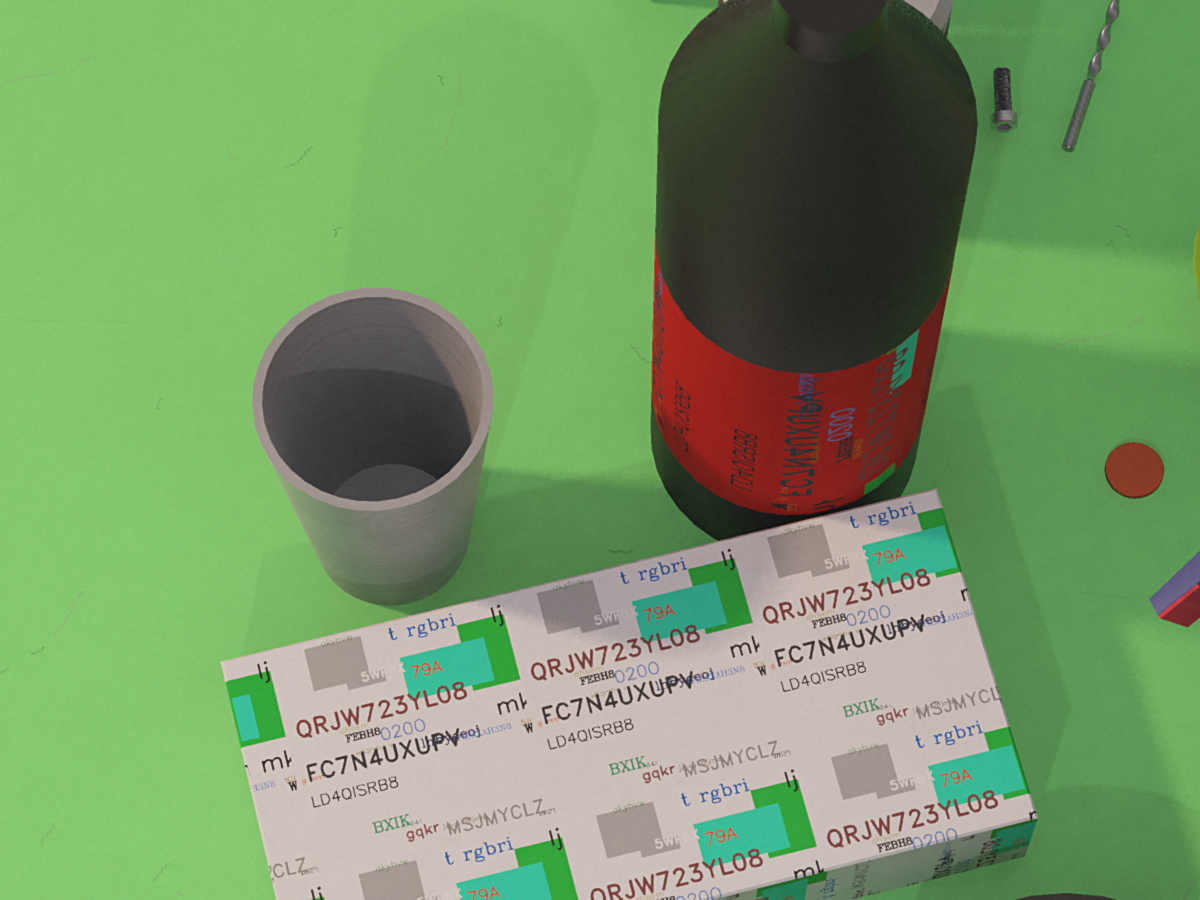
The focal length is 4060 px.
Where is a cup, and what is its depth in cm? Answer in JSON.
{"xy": [378, 436], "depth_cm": 130.8}
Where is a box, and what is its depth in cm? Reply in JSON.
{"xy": [650, 731], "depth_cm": 125.0}
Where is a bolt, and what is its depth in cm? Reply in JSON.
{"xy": [1003, 102], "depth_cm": 137.0}
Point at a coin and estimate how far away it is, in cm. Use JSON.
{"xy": [1134, 470], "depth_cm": 132.7}
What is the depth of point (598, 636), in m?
1.262
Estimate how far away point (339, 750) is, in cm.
124.8
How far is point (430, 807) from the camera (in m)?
1.241
